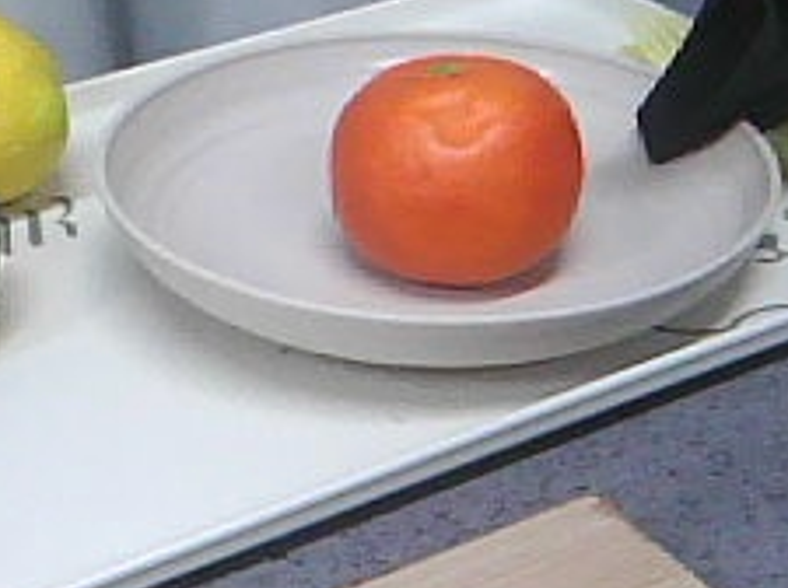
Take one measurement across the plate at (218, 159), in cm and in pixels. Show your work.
True size ≈ 19.4 cm
Edges: (106, 201), (775, 201)
Size in the image = 775 - 106 = 669 px
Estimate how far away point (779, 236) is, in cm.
51.2
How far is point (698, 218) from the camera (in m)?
0.509
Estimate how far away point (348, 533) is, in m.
0.418
